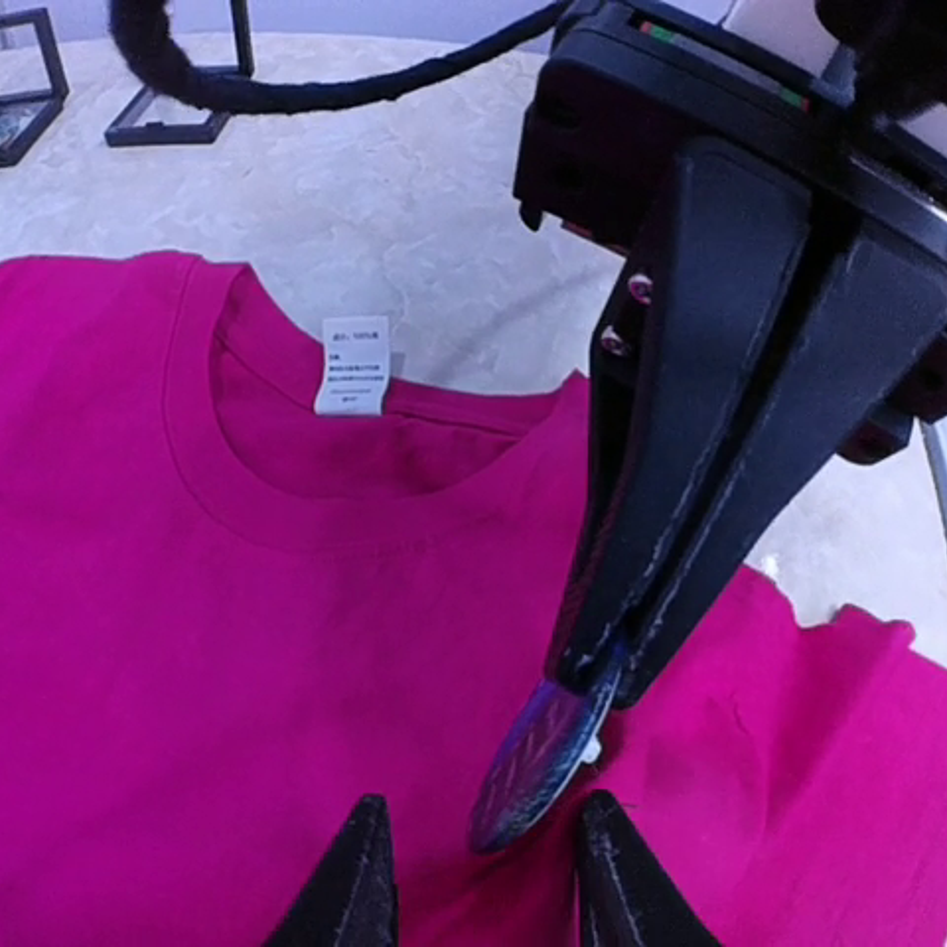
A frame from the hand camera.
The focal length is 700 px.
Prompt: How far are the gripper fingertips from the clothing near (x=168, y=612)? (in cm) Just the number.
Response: 14.4

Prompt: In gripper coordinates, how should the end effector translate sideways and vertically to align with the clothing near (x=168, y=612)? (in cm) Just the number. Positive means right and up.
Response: -9.6, -3.9

